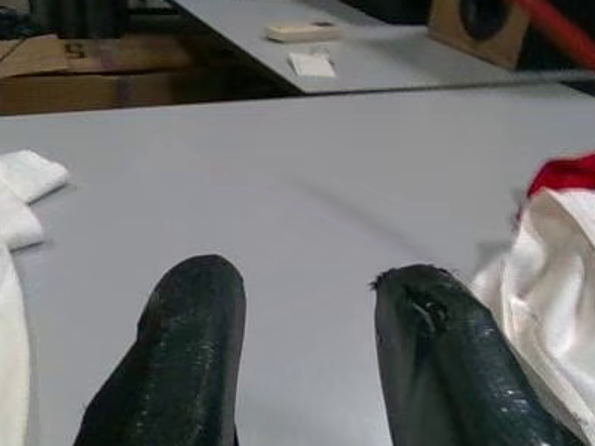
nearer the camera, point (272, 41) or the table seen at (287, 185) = table seen at (287, 185)
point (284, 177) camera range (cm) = 52.1
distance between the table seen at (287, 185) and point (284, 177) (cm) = 1.3
